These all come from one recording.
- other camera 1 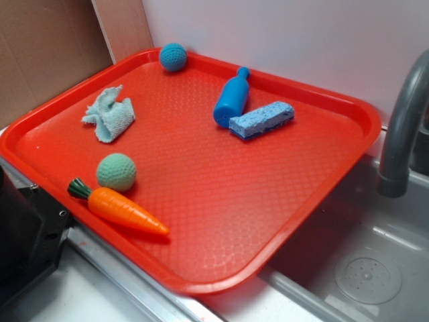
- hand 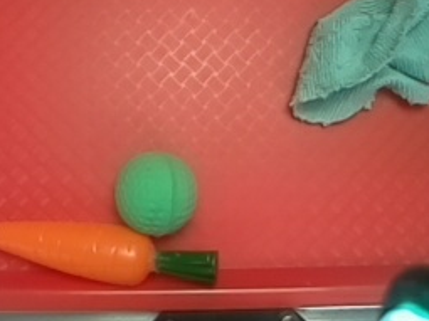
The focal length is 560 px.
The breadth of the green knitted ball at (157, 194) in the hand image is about 4.0 centimeters.
